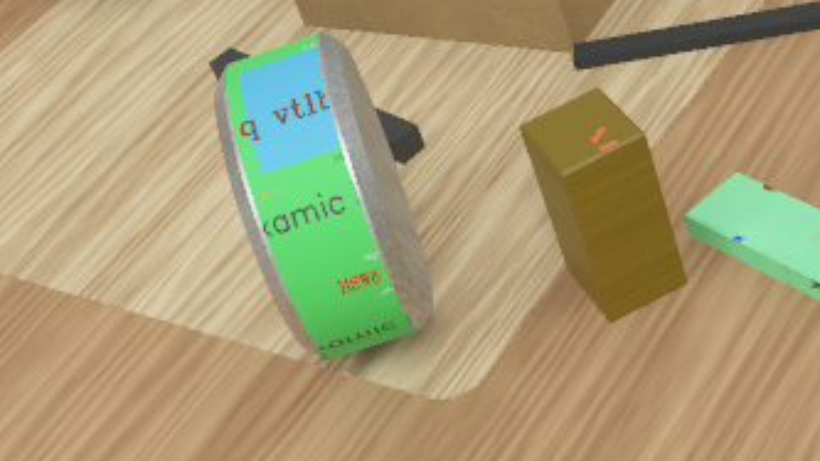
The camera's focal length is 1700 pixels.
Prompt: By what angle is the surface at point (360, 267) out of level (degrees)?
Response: around 82 deg

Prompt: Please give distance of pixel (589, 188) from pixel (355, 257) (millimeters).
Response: around 62mm

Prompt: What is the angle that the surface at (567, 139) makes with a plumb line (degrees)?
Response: around 90 deg

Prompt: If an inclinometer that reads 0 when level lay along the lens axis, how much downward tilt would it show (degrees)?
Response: around 37 deg

